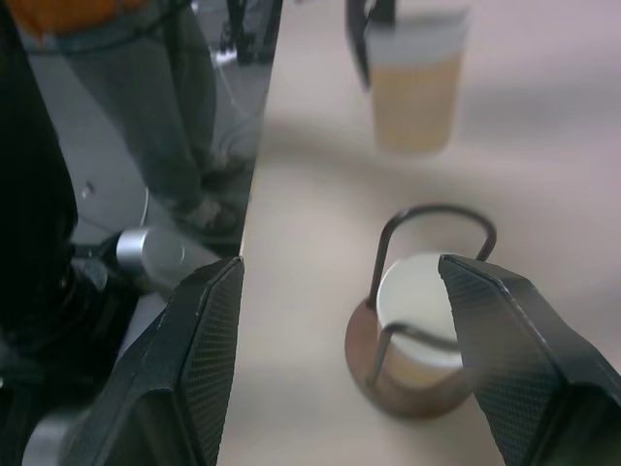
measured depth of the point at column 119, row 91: 33.6 inches.
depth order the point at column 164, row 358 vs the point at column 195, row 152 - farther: The point at column 195, row 152.
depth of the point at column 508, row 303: 2.8 inches.
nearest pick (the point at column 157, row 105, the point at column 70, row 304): The point at column 70, row 304.
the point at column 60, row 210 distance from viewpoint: 13.1 inches.
